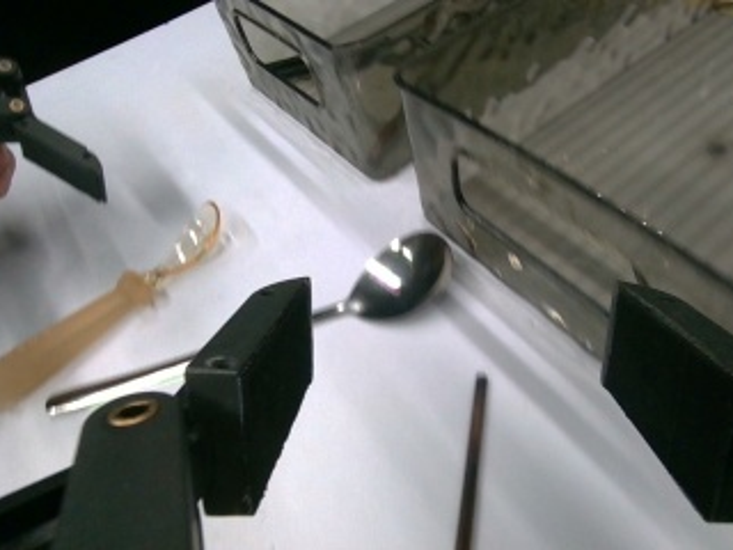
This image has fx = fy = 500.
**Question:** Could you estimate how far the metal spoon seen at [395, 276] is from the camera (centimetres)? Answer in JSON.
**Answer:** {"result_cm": 20.6}

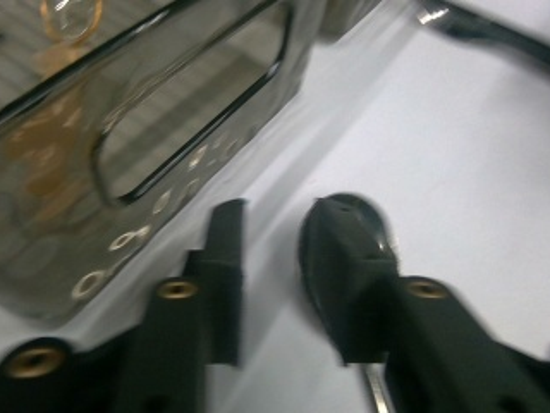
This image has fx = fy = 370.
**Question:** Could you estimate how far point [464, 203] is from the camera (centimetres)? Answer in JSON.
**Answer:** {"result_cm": 16.4}

